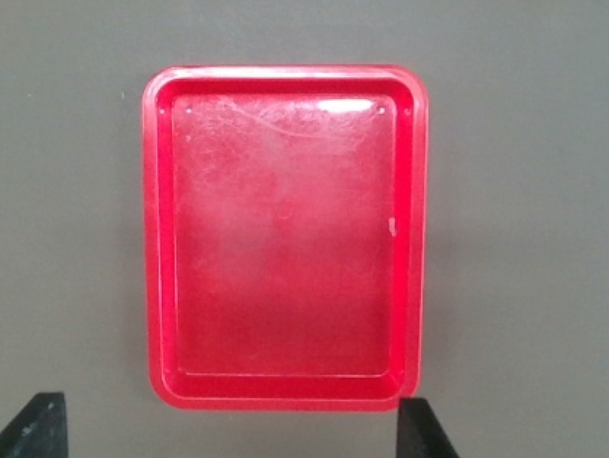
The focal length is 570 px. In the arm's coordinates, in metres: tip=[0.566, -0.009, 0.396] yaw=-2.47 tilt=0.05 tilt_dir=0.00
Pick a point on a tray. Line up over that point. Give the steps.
Tray: at (286, 172)
Spot straight below the gripper: (274, 228)
Gap right in the image ≈ 0.012 m
Gap up in the image ≈ 0.054 m
Image right, in the arm's axes = (cos(yaw), sin(yaw)) = (cos(-2.47), sin(-2.47)) = (-0.783, -0.622)
Image up, in the arm's axes = (-sin(yaw), cos(yaw)) = (0.622, -0.783)
Move = gap right * image right + gap up * image up = 0.012 * (-0.783, -0.622) + 0.054 * (0.622, -0.783) = (0.024, -0.050) m
New position = tip + move = (0.566, -0.009) + (0.024, -0.050) = (0.590, -0.059) m
Distance to move = sqrt(0.024^2 + (-0.050)^2) = 0.055 m
Lined up to begin with (within 0.02 m)? 0.055 >= 0.02, so no
